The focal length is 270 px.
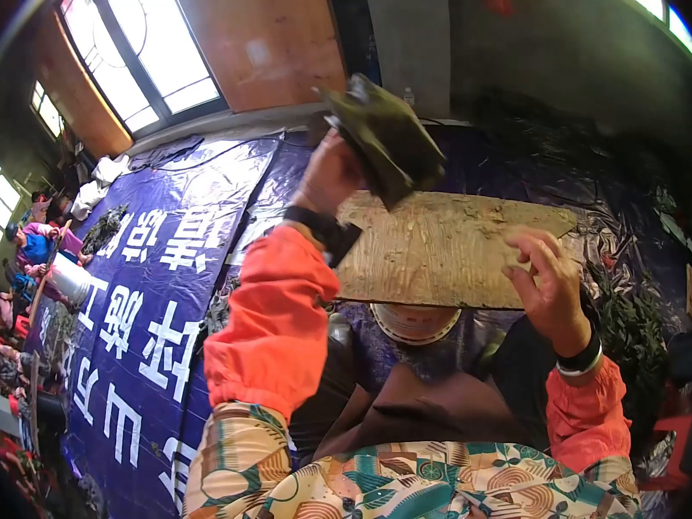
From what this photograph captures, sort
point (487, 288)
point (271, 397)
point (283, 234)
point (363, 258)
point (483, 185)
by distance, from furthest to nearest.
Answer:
1. point (483, 185)
2. point (363, 258)
3. point (487, 288)
4. point (283, 234)
5. point (271, 397)

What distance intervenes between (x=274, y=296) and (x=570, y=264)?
1.037 ft

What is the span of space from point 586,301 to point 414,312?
405 mm

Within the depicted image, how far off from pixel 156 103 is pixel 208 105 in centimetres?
73.8

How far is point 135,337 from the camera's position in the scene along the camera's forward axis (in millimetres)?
1047

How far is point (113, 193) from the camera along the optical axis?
1962 millimetres

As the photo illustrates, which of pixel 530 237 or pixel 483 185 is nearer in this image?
pixel 530 237

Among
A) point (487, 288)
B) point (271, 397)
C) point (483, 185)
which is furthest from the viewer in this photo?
point (483, 185)

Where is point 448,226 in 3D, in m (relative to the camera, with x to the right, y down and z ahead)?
(0.235, -0.077, 0.579)

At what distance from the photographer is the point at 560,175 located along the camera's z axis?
1.045 meters

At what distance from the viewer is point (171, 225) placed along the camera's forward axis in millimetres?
1408

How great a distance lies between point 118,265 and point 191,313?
970 mm

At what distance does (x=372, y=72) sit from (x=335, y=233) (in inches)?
58.07

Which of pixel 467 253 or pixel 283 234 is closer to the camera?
pixel 283 234

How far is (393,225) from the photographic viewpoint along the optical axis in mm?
605

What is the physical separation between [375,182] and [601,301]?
110.6 centimetres

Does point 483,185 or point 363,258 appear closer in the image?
point 363,258

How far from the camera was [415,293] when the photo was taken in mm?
512

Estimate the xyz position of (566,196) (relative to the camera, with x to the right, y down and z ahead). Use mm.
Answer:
(1143, -330, 997)

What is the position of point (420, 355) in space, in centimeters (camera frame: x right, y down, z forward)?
(24.2, 31.6, 81.0)

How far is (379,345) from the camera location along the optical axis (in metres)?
0.846

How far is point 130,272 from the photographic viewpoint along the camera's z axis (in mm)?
1306

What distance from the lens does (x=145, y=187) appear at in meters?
1.802
